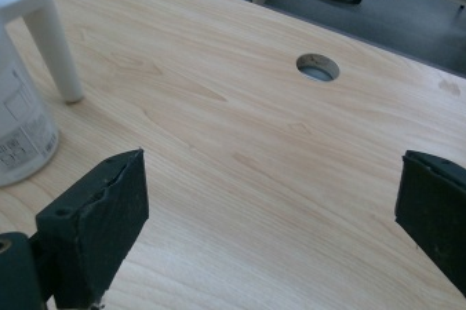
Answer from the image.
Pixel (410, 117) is 0.00 m above the table.
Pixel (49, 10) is 0.08 m above the table.
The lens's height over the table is 0.20 m.
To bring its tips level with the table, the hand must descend 0.11 m.
